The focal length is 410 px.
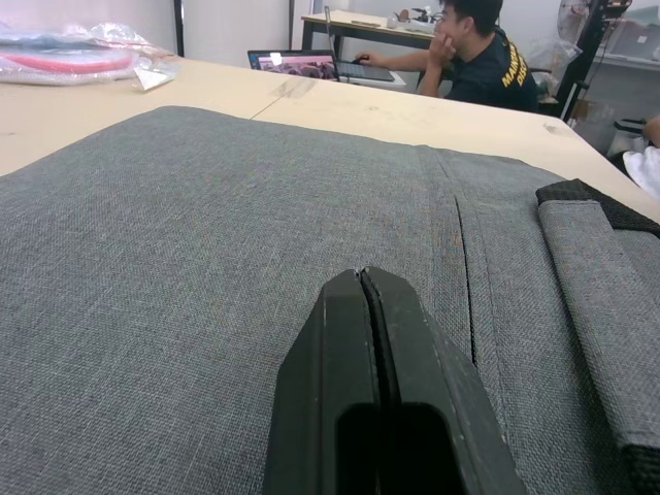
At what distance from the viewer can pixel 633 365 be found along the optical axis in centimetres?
8.8

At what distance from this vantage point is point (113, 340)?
0.10m

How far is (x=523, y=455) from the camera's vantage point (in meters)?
0.08

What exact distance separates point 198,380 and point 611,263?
122 mm

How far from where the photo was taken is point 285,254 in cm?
13.4

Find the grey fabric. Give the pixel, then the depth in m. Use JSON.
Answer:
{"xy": [206, 257], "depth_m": 0.130}

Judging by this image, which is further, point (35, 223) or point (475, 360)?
point (35, 223)

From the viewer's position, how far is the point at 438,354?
0.06 meters

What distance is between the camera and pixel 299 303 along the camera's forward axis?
114 mm

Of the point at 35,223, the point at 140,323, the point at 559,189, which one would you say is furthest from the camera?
the point at 559,189

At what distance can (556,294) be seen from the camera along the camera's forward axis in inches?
5.18

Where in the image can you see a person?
[480, 56]

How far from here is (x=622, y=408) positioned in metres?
0.08

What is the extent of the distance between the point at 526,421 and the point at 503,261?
6.9 centimetres

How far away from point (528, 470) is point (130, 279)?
0.11m

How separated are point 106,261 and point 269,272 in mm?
51

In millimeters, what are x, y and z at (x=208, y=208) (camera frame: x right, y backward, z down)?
(-47, -155, -15)

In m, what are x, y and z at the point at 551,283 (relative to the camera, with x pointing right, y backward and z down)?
(0.073, -0.135, 0.012)

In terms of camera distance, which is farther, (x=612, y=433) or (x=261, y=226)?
(x=261, y=226)
